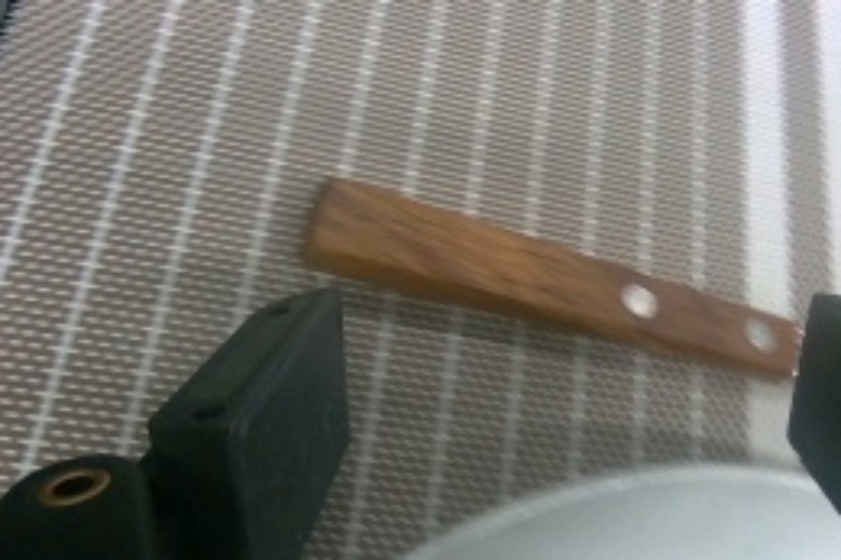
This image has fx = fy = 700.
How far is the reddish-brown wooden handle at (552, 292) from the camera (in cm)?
12.6
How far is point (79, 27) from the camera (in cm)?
13.2
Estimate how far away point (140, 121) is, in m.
0.129
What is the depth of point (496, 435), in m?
0.130
